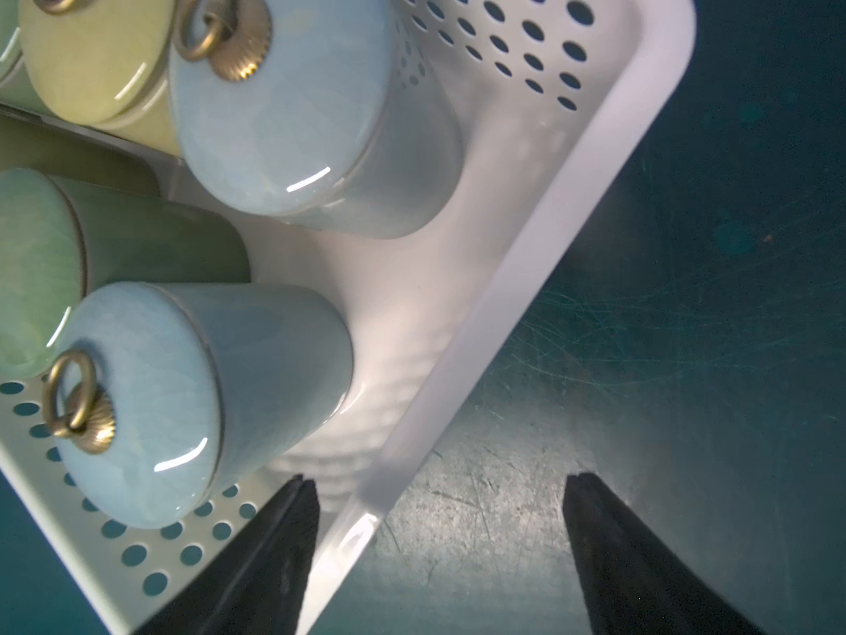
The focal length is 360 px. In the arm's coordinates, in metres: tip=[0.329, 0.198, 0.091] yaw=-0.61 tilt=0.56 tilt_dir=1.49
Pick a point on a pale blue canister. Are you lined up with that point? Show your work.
Pale blue canister: at (156, 406)
Where the gripper would land: (486, 418)
Gap right in the image ≈ -0.083 m
Gap up in the image ≈ 0.021 m
Image right, in the arm's axes = (cos(yaw), sin(yaw)) = (cos(-0.61), sin(-0.61)) = (0.820, -0.573)
Image up, in the arm's axes = (-sin(yaw), cos(yaw)) = (0.573, 0.820)
Move = gap right × image right + gap up × image up = -0.083 × (0.820, -0.573) + 0.021 × (0.573, 0.820) = (-0.056, 0.065) m
Goal = tip + move = (0.329, 0.198) + (-0.056, 0.065) = (0.273, 0.263) m
Distance to move = √((-0.056)² + 0.065²) = 0.086 m
Lined up (within 0.02 m)? 0.086 ≥ 0.02, so no
